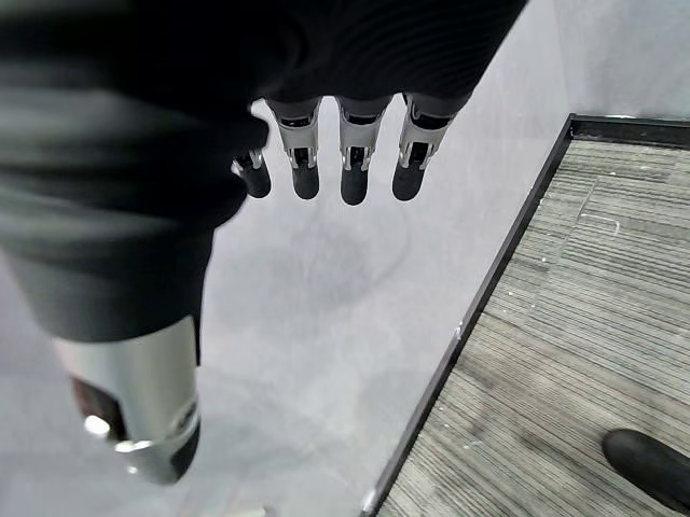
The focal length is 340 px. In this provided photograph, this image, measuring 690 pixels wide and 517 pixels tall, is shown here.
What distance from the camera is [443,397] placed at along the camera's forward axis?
2.269 ft

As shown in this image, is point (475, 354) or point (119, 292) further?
point (475, 354)

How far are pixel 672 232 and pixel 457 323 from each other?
363 millimetres

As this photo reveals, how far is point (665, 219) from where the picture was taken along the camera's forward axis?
556 mm

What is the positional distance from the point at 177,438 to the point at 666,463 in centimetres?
66.4

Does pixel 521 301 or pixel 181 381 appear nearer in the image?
pixel 181 381

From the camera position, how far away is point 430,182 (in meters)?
0.459

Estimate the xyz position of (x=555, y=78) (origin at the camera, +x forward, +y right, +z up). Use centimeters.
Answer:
(55.5, 36.7, 31.9)

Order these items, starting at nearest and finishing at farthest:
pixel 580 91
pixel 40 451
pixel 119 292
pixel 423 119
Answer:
1. pixel 119 292
2. pixel 423 119
3. pixel 40 451
4. pixel 580 91

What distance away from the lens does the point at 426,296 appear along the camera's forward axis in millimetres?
557

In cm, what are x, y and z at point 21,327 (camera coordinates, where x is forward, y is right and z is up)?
(24.1, -21.7, -3.8)

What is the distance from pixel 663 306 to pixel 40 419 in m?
0.792

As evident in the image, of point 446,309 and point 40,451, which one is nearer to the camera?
point 40,451

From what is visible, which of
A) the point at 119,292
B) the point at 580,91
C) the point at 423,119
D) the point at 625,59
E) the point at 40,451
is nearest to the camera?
the point at 119,292

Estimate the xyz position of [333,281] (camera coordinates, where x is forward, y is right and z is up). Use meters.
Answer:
(0.416, 0.006, -0.009)

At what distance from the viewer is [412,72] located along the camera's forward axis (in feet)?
0.272

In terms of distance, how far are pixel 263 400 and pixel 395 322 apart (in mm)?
227

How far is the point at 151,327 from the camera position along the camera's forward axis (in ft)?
0.219

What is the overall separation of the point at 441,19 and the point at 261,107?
0.245 m

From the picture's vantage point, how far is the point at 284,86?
0.081 metres

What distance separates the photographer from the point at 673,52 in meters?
0.446

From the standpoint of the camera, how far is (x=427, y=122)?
119 mm

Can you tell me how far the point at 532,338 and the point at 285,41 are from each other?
0.699m
